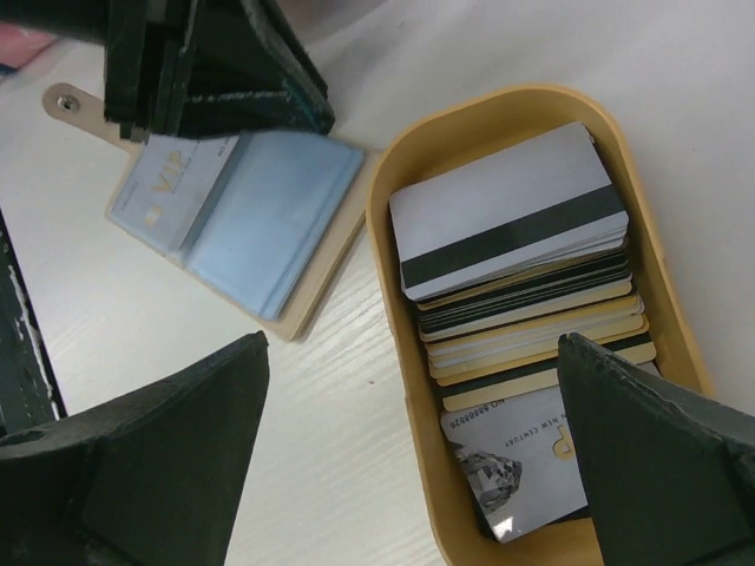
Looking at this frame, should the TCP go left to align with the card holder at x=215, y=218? Yes
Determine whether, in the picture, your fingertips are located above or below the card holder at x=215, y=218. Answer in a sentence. In the picture, the fingertips are below the card holder at x=215, y=218.
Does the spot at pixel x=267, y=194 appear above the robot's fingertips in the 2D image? Yes.
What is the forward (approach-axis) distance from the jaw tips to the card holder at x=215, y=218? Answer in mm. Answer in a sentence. That'd be 117 mm.
